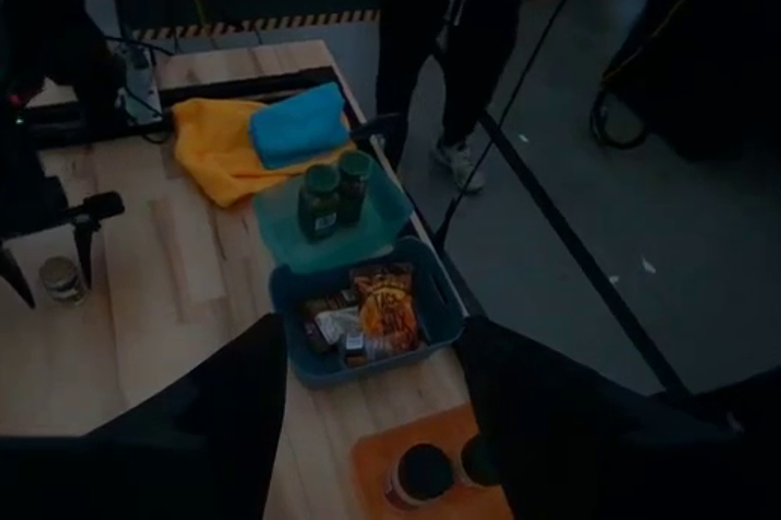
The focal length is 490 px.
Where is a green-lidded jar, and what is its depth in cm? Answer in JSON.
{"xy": [320, 187], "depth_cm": 61.1}
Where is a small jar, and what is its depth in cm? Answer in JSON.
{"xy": [419, 477], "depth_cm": 42.3}
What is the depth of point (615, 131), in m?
2.198
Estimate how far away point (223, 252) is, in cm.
65.3
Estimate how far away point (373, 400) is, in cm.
56.6
